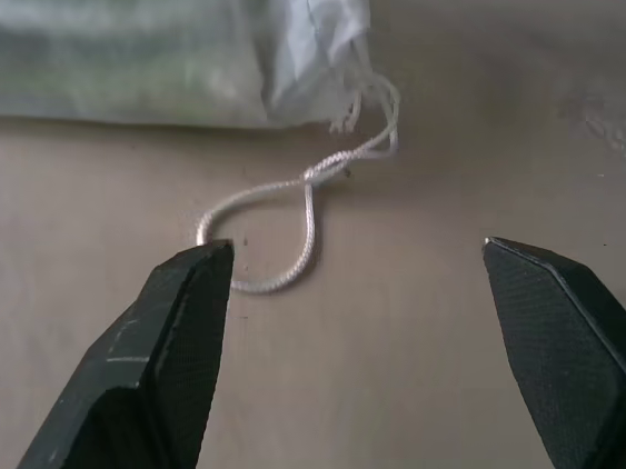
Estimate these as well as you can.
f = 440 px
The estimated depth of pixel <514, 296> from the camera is 8.9 centimetres.
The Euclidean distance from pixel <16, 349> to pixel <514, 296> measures 13.1 centimetres.
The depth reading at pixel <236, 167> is 17.4 centimetres.
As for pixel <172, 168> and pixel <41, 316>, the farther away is pixel <172, 168>.
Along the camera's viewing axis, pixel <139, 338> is 6.3 centimetres out.
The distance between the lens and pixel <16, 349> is 12.4 centimetres.
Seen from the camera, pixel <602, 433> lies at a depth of 6.1 centimetres.
